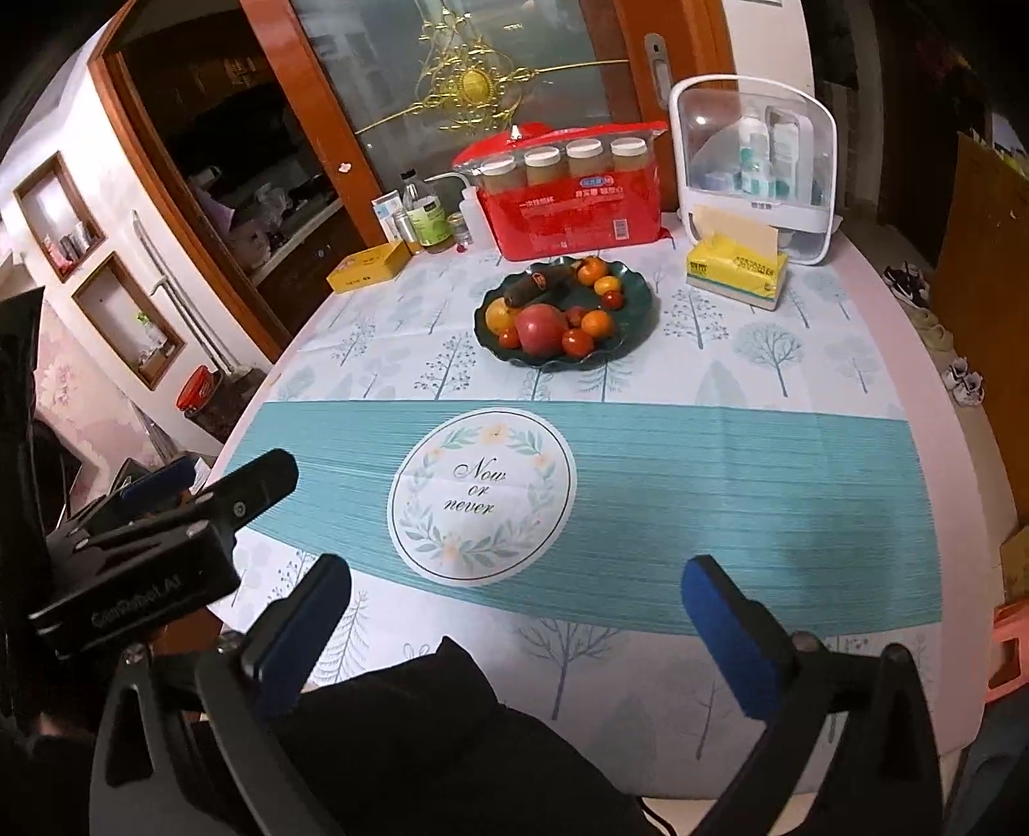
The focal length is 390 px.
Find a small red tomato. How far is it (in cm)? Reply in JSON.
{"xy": [577, 343], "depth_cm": 41.8}
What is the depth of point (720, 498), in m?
0.315
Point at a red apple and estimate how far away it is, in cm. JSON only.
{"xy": [541, 326], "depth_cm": 42.4}
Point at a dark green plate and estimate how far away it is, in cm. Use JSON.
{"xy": [634, 318], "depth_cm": 45.4}
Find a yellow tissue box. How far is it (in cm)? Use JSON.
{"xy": [373, 265], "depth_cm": 72.9}
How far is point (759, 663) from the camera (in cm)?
6.7
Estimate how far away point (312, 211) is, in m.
1.496
